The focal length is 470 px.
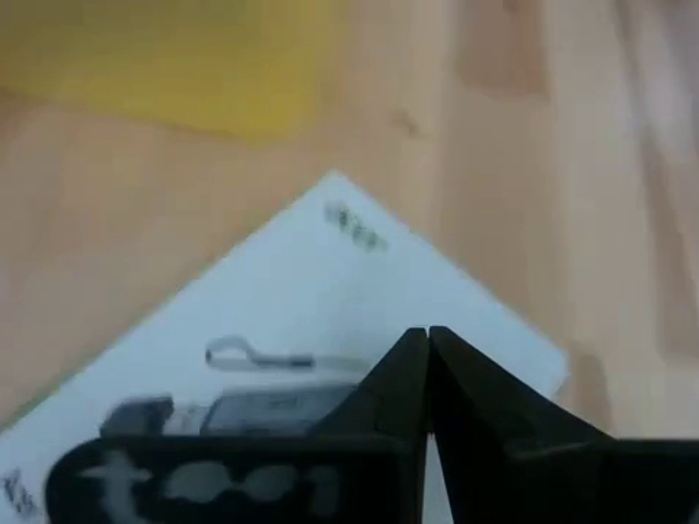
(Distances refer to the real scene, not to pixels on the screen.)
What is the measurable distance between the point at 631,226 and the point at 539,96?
63 mm

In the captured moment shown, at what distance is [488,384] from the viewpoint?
0.07 m

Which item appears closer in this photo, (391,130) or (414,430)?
(414,430)

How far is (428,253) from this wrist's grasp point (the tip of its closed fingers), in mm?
39

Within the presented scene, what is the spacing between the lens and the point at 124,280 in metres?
0.14

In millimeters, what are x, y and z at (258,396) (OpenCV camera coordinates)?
(-22, 34, 119)

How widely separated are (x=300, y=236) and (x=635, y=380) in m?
0.11

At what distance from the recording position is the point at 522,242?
149 millimetres

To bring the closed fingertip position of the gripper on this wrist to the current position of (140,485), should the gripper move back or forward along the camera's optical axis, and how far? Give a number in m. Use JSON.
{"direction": "back", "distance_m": 0.072}

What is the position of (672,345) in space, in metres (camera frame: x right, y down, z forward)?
(0.099, 0.026, 0.135)

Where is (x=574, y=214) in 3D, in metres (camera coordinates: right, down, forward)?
(0.077, -0.016, 0.156)

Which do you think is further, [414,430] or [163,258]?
[163,258]

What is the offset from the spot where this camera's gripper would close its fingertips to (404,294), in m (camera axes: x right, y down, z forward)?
(-0.004, -0.011, 0.025)

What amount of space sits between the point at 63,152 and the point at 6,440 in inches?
3.40

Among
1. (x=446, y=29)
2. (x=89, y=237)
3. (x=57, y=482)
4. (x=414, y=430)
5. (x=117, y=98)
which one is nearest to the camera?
(x=57, y=482)

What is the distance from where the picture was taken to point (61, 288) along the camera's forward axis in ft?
0.44

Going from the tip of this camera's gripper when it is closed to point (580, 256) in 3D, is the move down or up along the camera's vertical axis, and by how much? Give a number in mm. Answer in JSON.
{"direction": "up", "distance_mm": 22}

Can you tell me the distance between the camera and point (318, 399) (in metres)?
0.12

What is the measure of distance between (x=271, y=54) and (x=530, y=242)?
4.62 inches

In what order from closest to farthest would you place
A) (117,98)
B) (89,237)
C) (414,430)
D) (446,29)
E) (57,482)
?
(57,482) → (414,430) → (89,237) → (117,98) → (446,29)

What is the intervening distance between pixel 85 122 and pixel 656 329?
19.3 cm

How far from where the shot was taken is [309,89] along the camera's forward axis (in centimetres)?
17.4

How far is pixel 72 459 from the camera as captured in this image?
3.6 cm

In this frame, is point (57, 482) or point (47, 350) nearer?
point (57, 482)

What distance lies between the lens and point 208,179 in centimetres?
15.3

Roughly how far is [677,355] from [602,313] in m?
0.03

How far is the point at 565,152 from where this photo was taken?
16.8 centimetres
